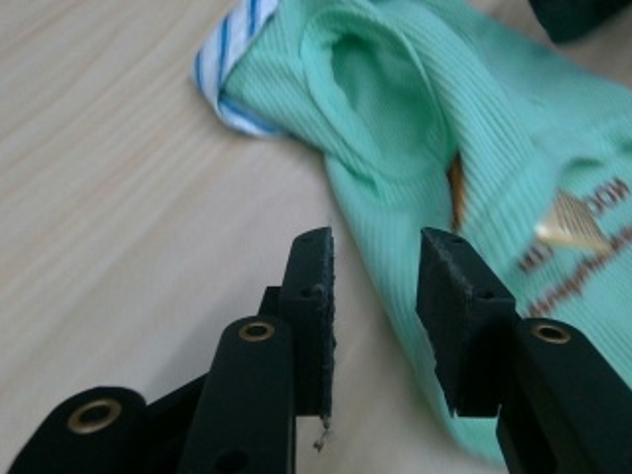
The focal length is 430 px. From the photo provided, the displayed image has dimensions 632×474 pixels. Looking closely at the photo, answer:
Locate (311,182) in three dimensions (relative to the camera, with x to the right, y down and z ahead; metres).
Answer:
(-0.002, -0.022, 0.176)

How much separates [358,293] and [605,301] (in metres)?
0.093

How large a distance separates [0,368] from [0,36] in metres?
0.155

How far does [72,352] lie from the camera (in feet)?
0.478

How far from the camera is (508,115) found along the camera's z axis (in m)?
0.132

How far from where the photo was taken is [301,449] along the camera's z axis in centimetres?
13.5

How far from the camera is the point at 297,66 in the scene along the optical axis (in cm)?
17.5

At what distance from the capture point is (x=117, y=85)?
195 millimetres

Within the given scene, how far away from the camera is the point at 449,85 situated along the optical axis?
0.451 feet

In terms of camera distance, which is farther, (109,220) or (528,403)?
(109,220)

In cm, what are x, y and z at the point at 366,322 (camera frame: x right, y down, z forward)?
(1.8, 3.1, 15.2)

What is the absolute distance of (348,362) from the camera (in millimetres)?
146

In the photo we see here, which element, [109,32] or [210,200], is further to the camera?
[109,32]

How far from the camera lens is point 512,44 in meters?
0.211

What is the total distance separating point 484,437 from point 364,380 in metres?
0.041

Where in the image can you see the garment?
[552,149]

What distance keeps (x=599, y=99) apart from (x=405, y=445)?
17.0 cm

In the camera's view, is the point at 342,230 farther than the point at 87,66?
No
